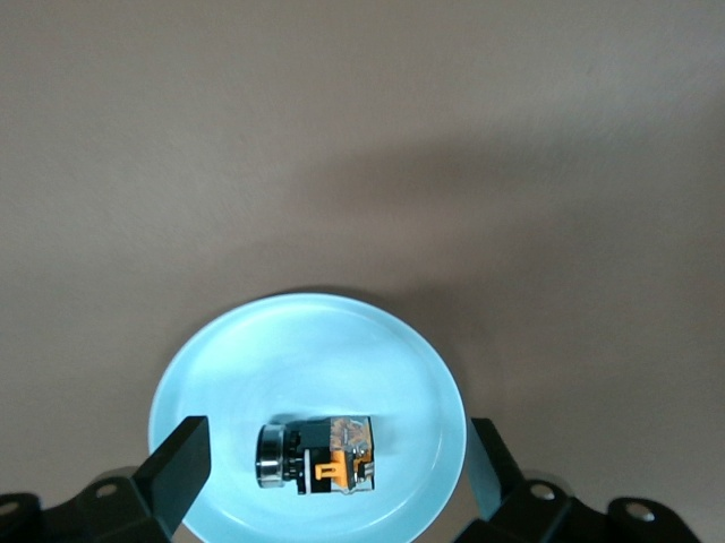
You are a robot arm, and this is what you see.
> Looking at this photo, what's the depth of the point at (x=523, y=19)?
approx. 23.2 cm
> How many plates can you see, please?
There is one plate.
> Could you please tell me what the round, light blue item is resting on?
It is resting on a plain greyish-brown surface.
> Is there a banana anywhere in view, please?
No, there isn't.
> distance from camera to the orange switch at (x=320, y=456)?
approx. 24.2 cm
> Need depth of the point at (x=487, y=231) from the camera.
approx. 25.5 cm
